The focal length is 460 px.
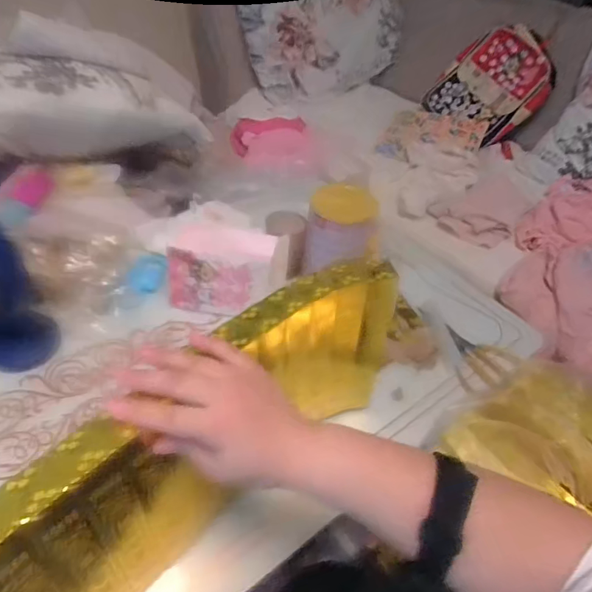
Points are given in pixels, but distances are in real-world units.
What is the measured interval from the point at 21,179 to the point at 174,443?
29.00 inches

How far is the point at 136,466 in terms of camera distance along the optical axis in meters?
0.339

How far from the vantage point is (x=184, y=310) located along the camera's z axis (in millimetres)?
719

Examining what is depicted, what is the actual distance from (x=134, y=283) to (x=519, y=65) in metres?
1.411

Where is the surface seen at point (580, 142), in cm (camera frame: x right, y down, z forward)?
(87.7, -47.3, 142.0)

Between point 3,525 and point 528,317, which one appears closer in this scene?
point 3,525

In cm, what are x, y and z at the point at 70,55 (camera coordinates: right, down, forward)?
(-43.6, -46.5, 88.5)

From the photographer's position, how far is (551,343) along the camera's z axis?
0.963 m

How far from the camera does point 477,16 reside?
1490 mm

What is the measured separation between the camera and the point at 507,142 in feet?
5.181

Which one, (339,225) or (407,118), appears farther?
(407,118)

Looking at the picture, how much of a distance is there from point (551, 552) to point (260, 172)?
2.867 ft

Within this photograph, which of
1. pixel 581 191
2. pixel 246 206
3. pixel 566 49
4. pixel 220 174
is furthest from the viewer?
pixel 566 49

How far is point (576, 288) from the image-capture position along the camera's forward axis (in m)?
1.033

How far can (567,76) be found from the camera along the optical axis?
1.459 meters

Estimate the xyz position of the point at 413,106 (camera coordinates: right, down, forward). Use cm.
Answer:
(41.8, -67.4, 163.2)

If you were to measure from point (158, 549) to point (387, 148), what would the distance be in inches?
50.04

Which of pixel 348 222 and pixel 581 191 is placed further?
pixel 581 191

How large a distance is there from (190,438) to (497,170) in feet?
4.232

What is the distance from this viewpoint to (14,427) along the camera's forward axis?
0.547 m

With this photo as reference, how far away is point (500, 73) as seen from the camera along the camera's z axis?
1.506m

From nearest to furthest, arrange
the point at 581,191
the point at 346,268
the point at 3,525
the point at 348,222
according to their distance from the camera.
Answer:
the point at 3,525 → the point at 346,268 → the point at 348,222 → the point at 581,191

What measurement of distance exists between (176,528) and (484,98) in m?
1.579
